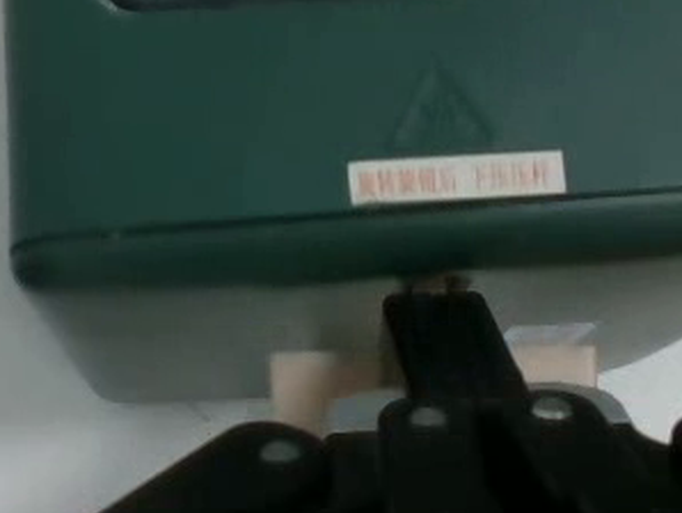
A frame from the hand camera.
[request] How much distance separates the camera from the toaster at x=394, y=81? In cm, please.
[reply] The toaster at x=394, y=81 has a depth from the camera of 19.8 cm.
[request] How much distance separates the camera from the point at x=337, y=486? In cm, please.
[reply] The point at x=337, y=486 has a depth from the camera of 14.6 cm.
[request] How much distance separates the camera from the point at x=28, y=346? In cm, please.
[reply] The point at x=28, y=346 has a depth from the camera of 34.5 cm.
